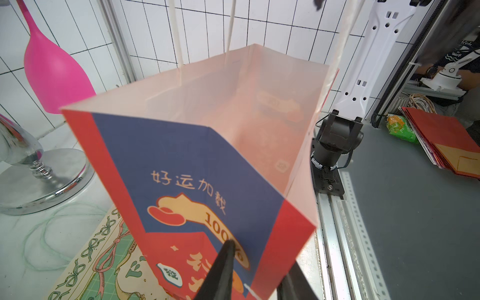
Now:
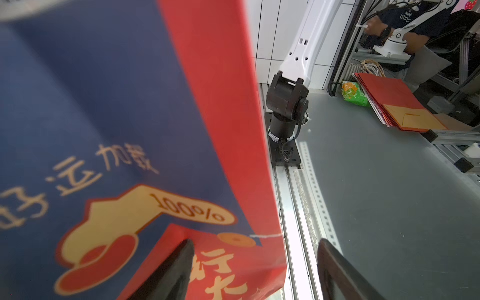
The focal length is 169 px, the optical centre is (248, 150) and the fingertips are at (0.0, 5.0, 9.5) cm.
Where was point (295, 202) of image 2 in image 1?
[338, 233]
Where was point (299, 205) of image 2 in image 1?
[343, 238]
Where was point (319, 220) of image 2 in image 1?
[364, 256]
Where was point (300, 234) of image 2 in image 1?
[344, 267]
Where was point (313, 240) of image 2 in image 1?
[359, 277]
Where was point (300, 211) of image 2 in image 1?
[344, 244]
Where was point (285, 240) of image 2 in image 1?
[328, 270]
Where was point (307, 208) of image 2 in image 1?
[352, 242]
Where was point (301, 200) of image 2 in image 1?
[345, 232]
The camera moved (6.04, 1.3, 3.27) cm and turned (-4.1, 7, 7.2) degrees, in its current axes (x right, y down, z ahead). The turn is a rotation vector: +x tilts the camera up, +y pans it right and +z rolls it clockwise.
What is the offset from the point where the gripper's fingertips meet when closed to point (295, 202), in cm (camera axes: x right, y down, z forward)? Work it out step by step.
In image 1: (338, 233)
Lens distortion: small
Corrected for the turn = (338, 233) rotated by (4.1, -7, -7.2) degrees = (319, 205)
Shift in x = 319 - 295 = 24 px
Pixels from centre = 319 - 248 = 71 px
Depth = (focal length * move right - pixels from centre * move ahead) / shift = (169 * 6.04 - 71 * 3.27) / 24 = (1020.76 - 232.17) / 24 = 788.59 / 24 = 32.9 cm
Right of the camera: about 9.0 cm
Down from the camera: about 9.4 cm
From the fingertips = (right, down, depth) - fingertips = (9.0, 9.4, 32.9) - (0.0, 5.0, 9.5) = (9.0, 4.4, 23.4) cm
Would closing now pinch that exact spot? no
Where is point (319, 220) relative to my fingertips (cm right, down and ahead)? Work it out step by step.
In image 1: (364, 256)
Lens distortion: small
Corrected for the turn = (364, 256) rotated by (4.1, -7, -7.2) degrees = (342, 221)
Shift in x = 342 - 319 = 23 px
Pixels from centre = 342 - 248 = 94 px
Depth = (focal length * move right - pixels from centre * move ahead) / shift = (169 * 6.04 - 94 * 3.27) / 23 = (1020.76 - 307.38) / 23 = 713.38 / 23 = 31.0 cm
Right of the camera: about 13.0 cm
Down from the camera: about 11.9 cm
From the fingertips = (right, down, depth) - fingertips = (13.0, 11.9, 31.0) - (0.0, 5.0, 9.5) = (13.0, 6.9, 21.5) cm
Would closing now pinch that exact spot? no
